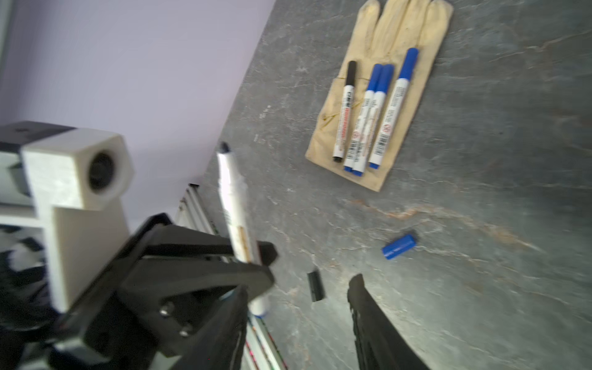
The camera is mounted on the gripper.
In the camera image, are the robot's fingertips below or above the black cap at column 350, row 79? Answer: Below.
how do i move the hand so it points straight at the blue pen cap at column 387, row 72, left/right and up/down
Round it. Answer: Right by 4 inches, then up by 3 inches.
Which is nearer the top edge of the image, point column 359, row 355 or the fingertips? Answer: The fingertips.
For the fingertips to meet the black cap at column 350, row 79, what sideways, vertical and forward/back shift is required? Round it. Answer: Right by 3 inches, then up by 3 inches, then forward by 10 inches.
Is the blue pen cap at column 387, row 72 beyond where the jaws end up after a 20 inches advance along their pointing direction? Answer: No.
